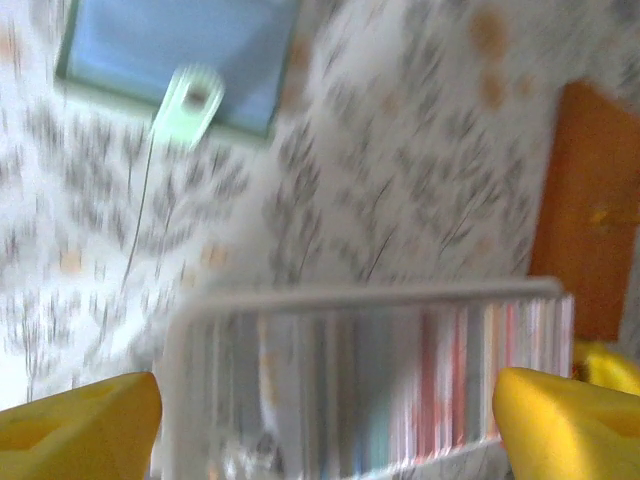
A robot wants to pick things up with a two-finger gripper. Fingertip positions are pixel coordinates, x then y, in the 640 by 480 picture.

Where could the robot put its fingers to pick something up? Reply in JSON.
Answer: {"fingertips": [[138, 90], [230, 130]]}

